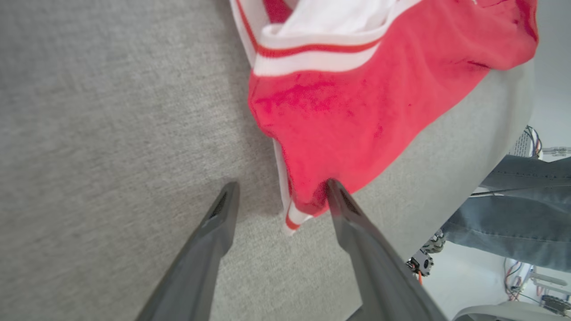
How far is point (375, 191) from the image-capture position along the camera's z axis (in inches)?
6.89

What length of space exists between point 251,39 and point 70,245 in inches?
5.13

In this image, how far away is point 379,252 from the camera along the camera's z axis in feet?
0.223

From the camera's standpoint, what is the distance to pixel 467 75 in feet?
0.702

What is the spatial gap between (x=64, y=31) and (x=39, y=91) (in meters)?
0.029

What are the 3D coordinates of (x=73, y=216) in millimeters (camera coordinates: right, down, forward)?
(-94, 29, 93)

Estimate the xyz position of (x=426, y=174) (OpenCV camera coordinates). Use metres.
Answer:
(0.133, 0.021, 0.205)

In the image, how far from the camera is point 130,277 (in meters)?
0.103

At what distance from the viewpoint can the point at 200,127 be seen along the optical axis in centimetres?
11.4

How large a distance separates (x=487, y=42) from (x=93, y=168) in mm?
345

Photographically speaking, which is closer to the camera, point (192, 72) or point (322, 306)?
point (192, 72)

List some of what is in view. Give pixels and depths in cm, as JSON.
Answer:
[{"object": "garment", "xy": [347, 112], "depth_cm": 13.5}]

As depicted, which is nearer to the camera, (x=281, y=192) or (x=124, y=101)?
(x=124, y=101)

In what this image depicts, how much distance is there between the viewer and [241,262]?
0.415ft

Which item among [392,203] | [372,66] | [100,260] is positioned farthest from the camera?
[392,203]

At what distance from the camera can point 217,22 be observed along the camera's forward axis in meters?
0.117

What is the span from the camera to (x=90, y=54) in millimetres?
95
